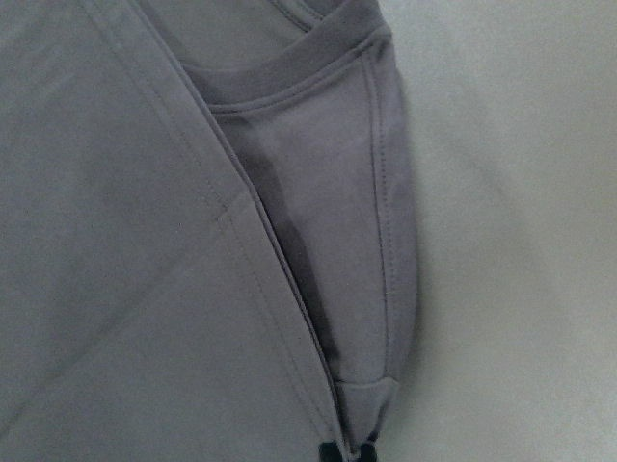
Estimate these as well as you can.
| farther object (the spot at pixel (x=566, y=179) | the spot at pixel (x=77, y=92)) | the spot at pixel (x=77, y=92) |
| foreground pick, the spot at pixel (x=67, y=171) vs the spot at pixel (x=488, y=363) | the spot at pixel (x=488, y=363) |
| depth reading for the spot at pixel (x=235, y=15) | 0.210 m |
| distance from camera to the spot at pixel (x=468, y=287) | 0.194 m |
| distance from the spot at pixel (x=77, y=92) to the spot at pixel (x=235, y=15) | 0.091 m |
